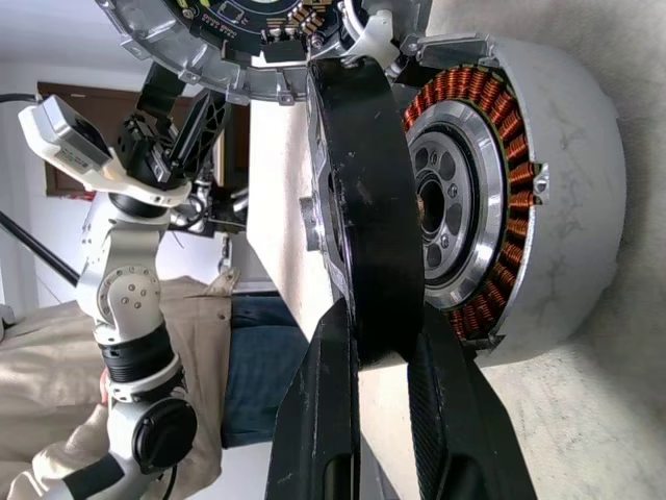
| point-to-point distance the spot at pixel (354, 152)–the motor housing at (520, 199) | 4.6 centimeters |
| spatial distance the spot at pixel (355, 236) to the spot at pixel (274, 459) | 3.7 centimeters |
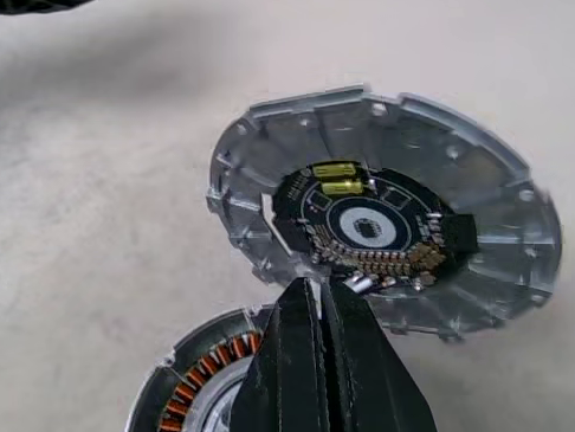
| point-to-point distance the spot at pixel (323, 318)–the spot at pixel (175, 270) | 14.0 centimeters |
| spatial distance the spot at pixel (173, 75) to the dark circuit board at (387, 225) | 21.5 centimeters |
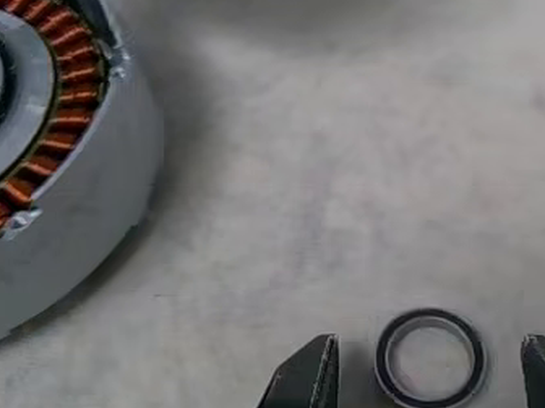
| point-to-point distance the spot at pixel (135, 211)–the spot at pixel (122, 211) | 0.4 centimeters |
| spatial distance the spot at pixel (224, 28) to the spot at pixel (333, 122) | 4.1 centimeters |
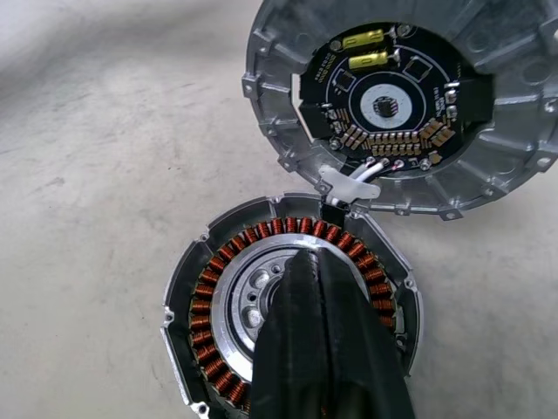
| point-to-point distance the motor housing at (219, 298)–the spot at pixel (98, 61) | 24.0 centimeters |
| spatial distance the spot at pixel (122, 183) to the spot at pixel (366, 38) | 15.7 centimeters |
